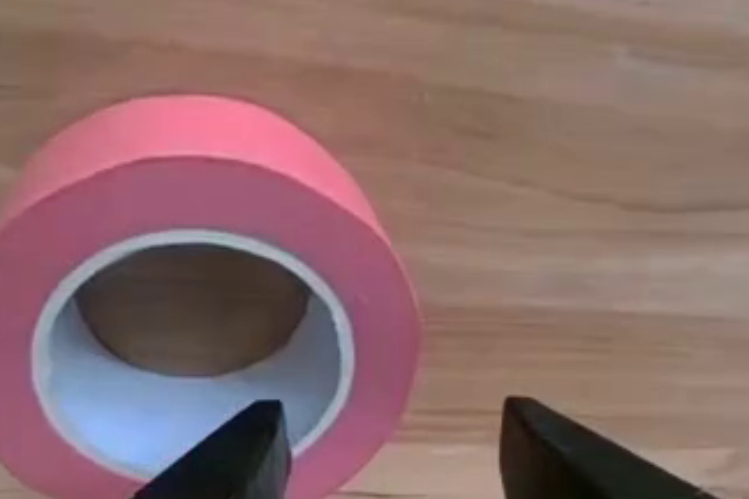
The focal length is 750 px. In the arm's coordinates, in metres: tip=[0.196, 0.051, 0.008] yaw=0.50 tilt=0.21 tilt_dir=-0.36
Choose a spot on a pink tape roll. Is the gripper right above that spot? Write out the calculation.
Pink tape roll: pixel (183, 294)
Going straight down, the gripper lands at: (395, 402)
Gap right in the image ~ -0.031 m
Gap up in the image ~ 0.009 m
Image right, in the arm's axes = (cos(yaw), sin(yaw)) = (cos(0.50), sin(0.50)) = (0.878, 0.479)
Image up, in the arm's axes = (-sin(yaw), cos(yaw)) = (-0.479, 0.878)
Move = gap right * image right + gap up * image up = -0.031 * (0.878, 0.479) + 0.009 * (-0.479, 0.878) = (-0.032, -0.007) m
Target = tip + move = (0.196, 0.051) + (-0.032, -0.007) = (0.164, 0.044) m
Length of the move = sqrt((-0.032)**2 + (-0.007)**2) = 0.033 m
Lined up (within 0.02 m)? 0.033 >= 0.02, so no
